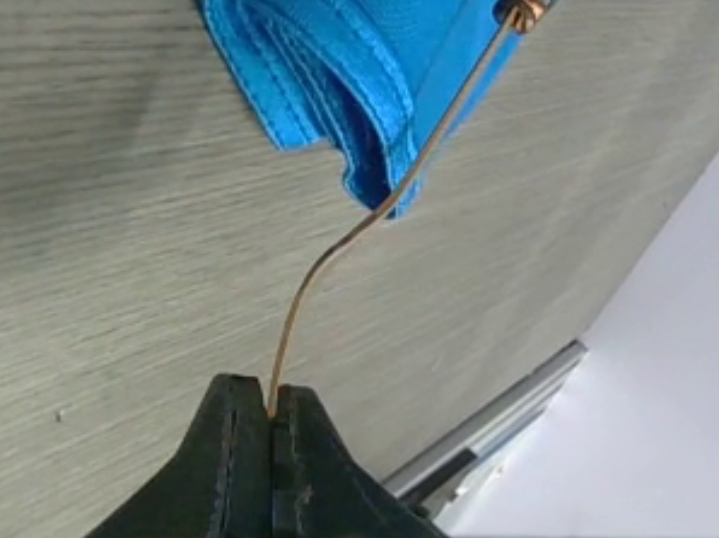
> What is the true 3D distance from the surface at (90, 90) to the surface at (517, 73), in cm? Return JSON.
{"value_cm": 15.9}
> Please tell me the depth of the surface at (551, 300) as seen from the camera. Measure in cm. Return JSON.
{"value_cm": 54.3}
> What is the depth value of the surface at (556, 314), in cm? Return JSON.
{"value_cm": 58.9}
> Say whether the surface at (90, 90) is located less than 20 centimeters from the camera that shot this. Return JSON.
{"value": true}
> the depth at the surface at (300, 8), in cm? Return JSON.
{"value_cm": 12.5}
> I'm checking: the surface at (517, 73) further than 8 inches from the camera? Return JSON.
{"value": true}
